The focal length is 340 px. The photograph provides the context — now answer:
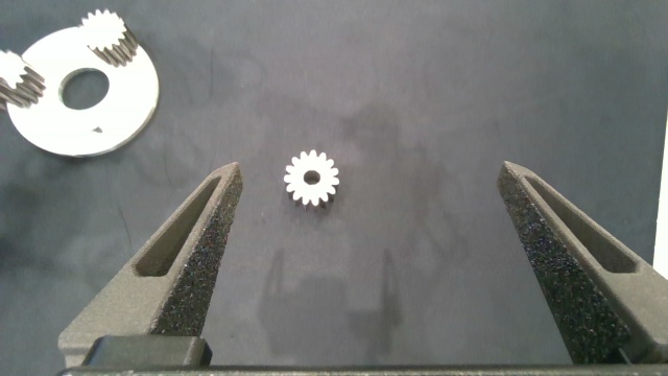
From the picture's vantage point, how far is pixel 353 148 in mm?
350

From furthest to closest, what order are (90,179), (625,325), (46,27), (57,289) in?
(46,27) > (90,179) > (57,289) > (625,325)

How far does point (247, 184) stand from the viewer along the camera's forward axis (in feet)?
1.096

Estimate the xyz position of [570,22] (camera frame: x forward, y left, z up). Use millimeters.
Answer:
(408, -281, 202)

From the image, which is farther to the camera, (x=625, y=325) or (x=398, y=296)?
(x=398, y=296)

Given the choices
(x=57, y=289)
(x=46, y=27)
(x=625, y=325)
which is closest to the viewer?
(x=625, y=325)

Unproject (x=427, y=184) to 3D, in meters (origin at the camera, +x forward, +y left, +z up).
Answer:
(0.347, -0.091, 0.004)

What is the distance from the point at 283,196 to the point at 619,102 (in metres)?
0.396

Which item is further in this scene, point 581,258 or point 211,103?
point 211,103

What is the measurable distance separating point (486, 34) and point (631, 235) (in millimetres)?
268

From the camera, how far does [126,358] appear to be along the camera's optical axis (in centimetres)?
6.0

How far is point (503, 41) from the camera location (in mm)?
395

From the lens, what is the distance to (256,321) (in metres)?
0.305

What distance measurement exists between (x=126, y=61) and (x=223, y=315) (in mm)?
276

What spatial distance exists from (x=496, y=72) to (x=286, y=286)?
327mm

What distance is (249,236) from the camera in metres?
0.322

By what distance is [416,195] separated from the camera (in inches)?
13.51

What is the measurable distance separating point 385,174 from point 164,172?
0.720 ft

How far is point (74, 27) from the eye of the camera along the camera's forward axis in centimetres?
35.7

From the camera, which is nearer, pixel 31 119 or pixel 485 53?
pixel 31 119

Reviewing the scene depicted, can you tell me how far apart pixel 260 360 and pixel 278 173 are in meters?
0.172

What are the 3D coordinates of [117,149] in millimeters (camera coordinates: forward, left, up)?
(334, 220, 38)

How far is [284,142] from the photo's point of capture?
34.7 centimetres
